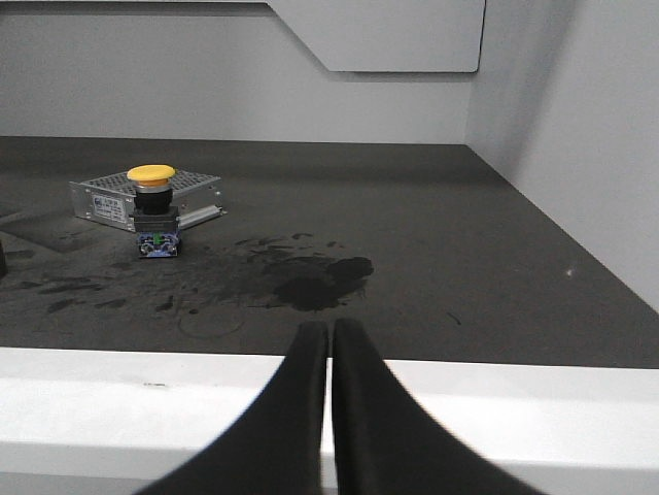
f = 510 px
### Could you work out how far sideways the hand must move to line up with the yellow-capped push-button switch at pixel [149, 175]? Reply in plain English.
Around 14.3 cm to the left.

### Please report the distance between the lens and the yellow-capped push-button switch at pixel [149, 175]. Reply in plain English.
The depth is 41.9 cm.

